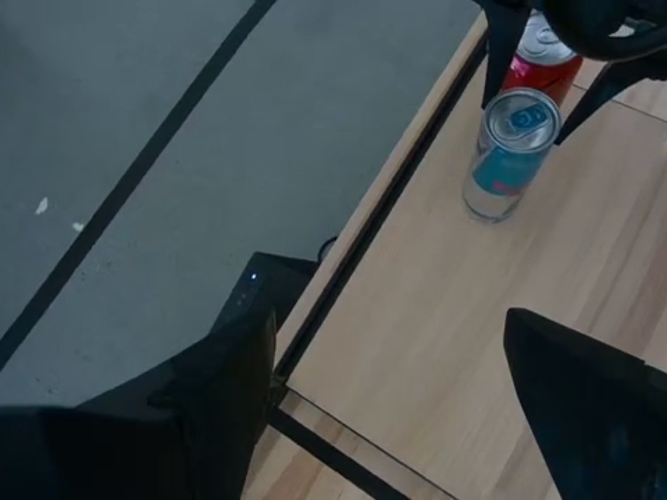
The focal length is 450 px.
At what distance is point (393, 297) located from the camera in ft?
1.362

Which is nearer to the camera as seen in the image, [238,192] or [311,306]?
[311,306]

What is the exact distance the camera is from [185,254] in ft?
4.790

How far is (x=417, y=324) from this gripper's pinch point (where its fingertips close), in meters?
0.305

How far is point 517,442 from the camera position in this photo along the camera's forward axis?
0.362m

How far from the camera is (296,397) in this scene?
1.464 ft

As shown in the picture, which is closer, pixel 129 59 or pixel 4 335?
pixel 4 335

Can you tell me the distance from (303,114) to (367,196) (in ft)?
3.684

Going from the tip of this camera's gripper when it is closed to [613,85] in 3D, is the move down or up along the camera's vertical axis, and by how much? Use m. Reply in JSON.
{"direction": "up", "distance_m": 0.117}

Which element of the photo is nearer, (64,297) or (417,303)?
(417,303)

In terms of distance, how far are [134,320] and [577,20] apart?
1460mm

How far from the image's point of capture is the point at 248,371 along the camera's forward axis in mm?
80

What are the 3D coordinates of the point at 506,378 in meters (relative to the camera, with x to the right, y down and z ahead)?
(0.150, 0.111, 0.378)

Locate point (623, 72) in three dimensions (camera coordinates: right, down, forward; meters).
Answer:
(0.165, -0.101, 0.246)

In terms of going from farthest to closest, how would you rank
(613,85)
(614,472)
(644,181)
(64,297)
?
(64,297), (644,181), (613,85), (614,472)

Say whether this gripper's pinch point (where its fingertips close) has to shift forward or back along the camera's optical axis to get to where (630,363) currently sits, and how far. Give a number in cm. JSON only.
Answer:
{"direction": "back", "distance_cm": 3.4}

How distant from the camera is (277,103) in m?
1.568

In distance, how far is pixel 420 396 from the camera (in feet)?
1.267

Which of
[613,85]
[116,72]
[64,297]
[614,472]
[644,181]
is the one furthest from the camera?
[116,72]

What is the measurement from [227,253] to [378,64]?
821 millimetres

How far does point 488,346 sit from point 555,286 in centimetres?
8.2

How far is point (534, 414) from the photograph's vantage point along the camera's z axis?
9.2cm

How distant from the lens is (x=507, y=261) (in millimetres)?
406

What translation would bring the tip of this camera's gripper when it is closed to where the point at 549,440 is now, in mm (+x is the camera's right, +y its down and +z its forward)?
(26, 18, -22)

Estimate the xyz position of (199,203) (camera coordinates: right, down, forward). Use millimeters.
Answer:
(-437, -152, 1506)

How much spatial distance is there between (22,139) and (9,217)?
0.307 metres

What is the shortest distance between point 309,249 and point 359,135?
1.359 ft
